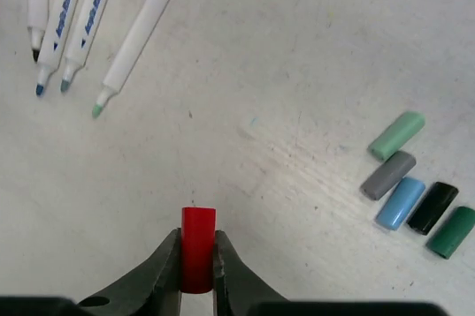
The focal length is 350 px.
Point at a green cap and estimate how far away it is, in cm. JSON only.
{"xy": [449, 236], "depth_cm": 19.1}
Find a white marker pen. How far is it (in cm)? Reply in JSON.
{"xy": [78, 48], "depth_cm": 22.0}
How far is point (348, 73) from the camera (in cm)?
20.6
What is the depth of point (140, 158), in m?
0.224
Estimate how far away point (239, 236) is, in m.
0.216
